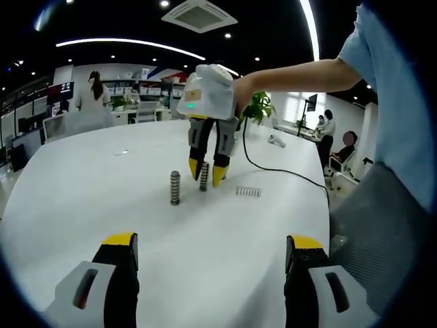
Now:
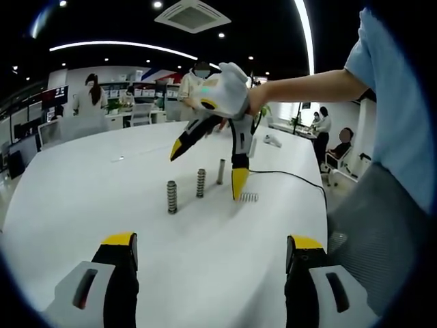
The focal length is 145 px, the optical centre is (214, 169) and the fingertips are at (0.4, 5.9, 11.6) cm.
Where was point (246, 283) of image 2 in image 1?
[246, 279]
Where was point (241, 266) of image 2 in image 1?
[241, 261]
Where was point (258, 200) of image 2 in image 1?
[261, 196]
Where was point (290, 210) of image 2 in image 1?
[293, 207]
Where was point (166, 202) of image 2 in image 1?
[169, 193]
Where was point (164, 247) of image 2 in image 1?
[165, 238]
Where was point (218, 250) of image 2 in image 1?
[219, 243]
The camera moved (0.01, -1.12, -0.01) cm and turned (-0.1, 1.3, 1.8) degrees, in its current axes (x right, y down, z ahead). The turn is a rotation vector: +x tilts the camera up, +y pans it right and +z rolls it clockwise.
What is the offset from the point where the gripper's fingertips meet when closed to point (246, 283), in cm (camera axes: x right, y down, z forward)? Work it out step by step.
Same point in image 1: (246, 279)
Lens distortion: too large to triangulate
Depth by eye ≈ 12.8 cm
Right of the camera ≈ 3.7 cm
Down from the camera ≈ 13.4 cm
Offset = (right, down, depth) − fingertips = (3.7, 13.4, 12.8) − (0.4, 5.9, 11.6) = (3.3, 7.5, 1.2) cm
If I closed now, would that point be between the fingertips? no
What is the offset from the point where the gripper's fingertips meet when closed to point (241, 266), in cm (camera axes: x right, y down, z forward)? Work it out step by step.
Same point in image 1: (241, 261)
Lens distortion: too large to triangulate
Depth by eye ≈ 15.1 cm
Right of the camera ≈ 3.3 cm
Down from the camera ≈ 12.3 cm
Offset = (right, down, depth) − fingertips = (3.3, 12.3, 15.1) − (0.4, 5.9, 11.6) = (2.9, 6.4, 3.5) cm
If I closed now, would that point be between the fingertips? no
